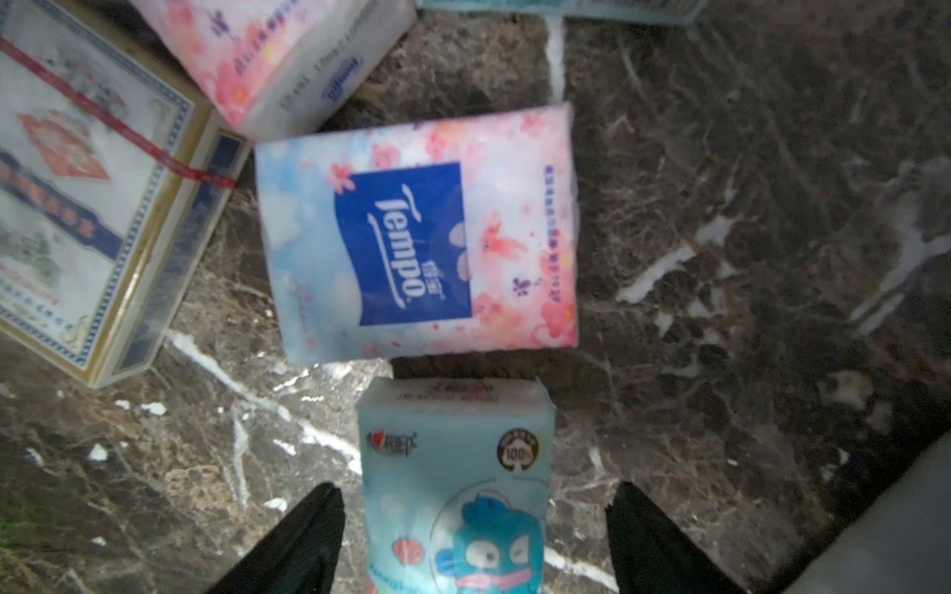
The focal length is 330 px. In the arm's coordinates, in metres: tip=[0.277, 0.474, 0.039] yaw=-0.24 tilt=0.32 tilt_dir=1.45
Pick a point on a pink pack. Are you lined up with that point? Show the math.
Pink pack: at (416, 230)
Where the gripper would land: (472, 495)
Offset right in the image ≈ -0.013 m
Offset up in the image ≈ 0.068 m
Image right, in the arm's axes = (cos(yaw), sin(yaw)) = (cos(-0.24), sin(-0.24)) = (0.971, -0.238)
Image up, in the arm's axes = (-sin(yaw), cos(yaw)) = (0.238, 0.971)
Move = offset right * image right + offset up * image up = -0.013 * (0.971, -0.238) + 0.068 * (0.238, 0.971) = (0.004, 0.069) m
Goal = tip + move = (0.277, 0.474) + (0.004, 0.069) = (0.281, 0.543) m
Length of the move = sqrt(0.004^2 + 0.069^2) = 0.069 m
Lined up (within 0.02 m)? 0.069 >= 0.02, so no
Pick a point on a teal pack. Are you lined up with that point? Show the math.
Teal pack: at (452, 437)
Where the gripper would land: (472, 495)
Offset right in the image ≈ -0.005 m
Offset up in the image ≈ 0.020 m
Image right, in the arm's axes = (cos(yaw), sin(yaw)) = (cos(-0.24), sin(-0.24)) = (0.971, -0.238)
Image up, in the arm's axes = (-sin(yaw), cos(yaw)) = (0.238, 0.971)
Move = offset right * image right + offset up * image up = -0.005 * (0.971, -0.238) + 0.020 * (0.238, 0.971) = (0.000, 0.021) m
Goal = tip + move = (0.277, 0.474) + (0.000, 0.021) = (0.277, 0.495) m
Length of the move = sqrt(0.000^2 + 0.021^2) = 0.021 m
Lined up (within 0.02 m)? 0.021 >= 0.02, so no
